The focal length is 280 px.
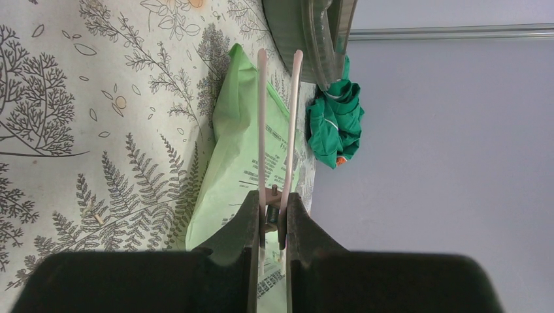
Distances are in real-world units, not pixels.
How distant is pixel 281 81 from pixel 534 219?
77.5cm

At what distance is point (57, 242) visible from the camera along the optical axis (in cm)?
13.4

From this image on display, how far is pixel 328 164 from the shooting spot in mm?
692

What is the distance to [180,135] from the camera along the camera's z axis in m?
0.22

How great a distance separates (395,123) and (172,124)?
2.600 feet

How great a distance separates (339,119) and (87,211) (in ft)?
2.18

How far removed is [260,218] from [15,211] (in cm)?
10.4

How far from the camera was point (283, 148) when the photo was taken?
347mm

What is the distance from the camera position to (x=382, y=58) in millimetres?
896

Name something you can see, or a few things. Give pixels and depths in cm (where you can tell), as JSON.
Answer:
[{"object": "bag", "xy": [225, 163], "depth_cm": 23.5}, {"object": "thin pale pink clip", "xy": [291, 124]}]

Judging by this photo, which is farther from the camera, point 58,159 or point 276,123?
point 276,123

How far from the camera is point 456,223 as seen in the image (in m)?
0.78

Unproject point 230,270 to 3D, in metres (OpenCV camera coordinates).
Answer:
(-0.008, 0.018, 0.045)

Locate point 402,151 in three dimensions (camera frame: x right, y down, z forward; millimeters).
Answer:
(376, -25, 846)

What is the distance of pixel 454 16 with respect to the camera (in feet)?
2.57

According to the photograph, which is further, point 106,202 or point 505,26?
point 505,26

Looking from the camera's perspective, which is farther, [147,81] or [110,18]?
[147,81]

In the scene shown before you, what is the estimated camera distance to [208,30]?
236 millimetres
